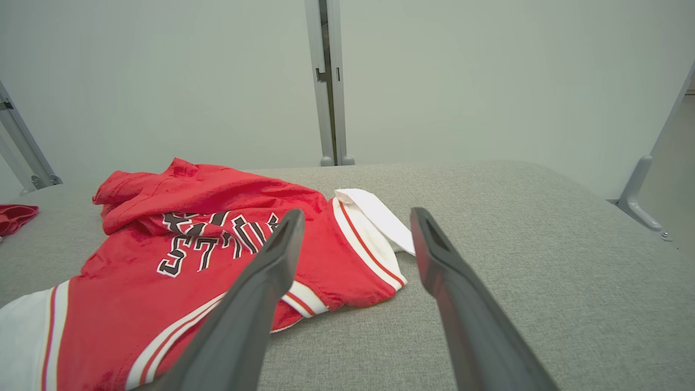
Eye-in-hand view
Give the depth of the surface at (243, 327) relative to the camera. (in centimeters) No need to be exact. 6 centimeters
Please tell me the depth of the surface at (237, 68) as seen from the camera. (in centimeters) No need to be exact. 75 centimeters
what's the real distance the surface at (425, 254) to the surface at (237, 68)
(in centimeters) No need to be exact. 83 centimeters
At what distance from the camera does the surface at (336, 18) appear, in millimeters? 683 millimeters
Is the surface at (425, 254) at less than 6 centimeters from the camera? no
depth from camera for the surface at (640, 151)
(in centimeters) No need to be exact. 81 centimeters
